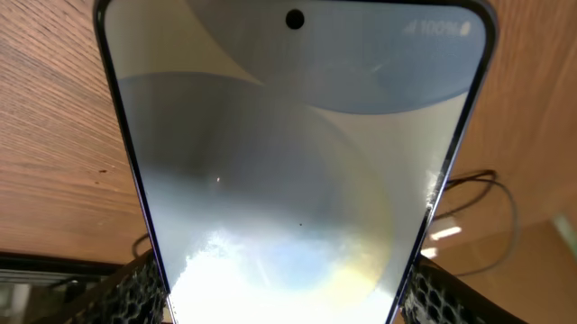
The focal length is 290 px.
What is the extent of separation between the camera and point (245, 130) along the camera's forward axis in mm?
65

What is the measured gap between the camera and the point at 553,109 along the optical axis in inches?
11.33

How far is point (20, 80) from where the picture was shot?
6.25 inches

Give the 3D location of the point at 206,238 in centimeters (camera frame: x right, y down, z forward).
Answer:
(-2.3, 2.1, 8.0)

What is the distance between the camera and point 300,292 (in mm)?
90

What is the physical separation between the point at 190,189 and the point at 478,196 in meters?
0.545

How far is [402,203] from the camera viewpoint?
74 millimetres

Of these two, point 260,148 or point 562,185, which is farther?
point 562,185

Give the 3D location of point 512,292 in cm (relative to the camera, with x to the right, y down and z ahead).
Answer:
(60.1, 35.0, 78.1)

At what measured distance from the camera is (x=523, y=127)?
308 mm

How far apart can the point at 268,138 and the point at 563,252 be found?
1.037 metres

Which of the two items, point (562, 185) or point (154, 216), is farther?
point (562, 185)

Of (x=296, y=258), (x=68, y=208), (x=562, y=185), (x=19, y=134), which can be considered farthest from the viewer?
(x=562, y=185)

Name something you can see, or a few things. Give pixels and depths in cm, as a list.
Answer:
- phone (288, 162): 6.9 cm

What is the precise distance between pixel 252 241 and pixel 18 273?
1.477 ft

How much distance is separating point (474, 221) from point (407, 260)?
2.262 feet

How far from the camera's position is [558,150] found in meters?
0.382

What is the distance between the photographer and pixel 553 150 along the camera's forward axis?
14.88 inches
